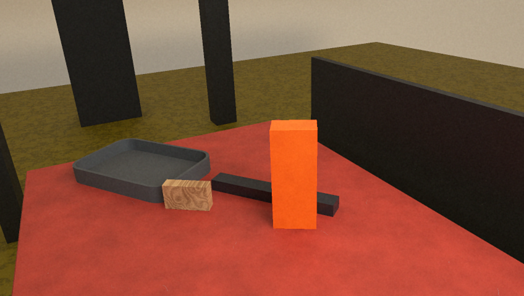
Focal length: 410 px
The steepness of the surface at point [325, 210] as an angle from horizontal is 90°.
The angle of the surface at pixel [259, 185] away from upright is 90°.
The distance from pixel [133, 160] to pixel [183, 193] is 26.0 centimeters.
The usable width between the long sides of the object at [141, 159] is 15.9 centimeters.
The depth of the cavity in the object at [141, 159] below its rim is 2.8 centimeters.
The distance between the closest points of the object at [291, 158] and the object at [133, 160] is 19.3 centimeters.
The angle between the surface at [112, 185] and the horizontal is 90°.
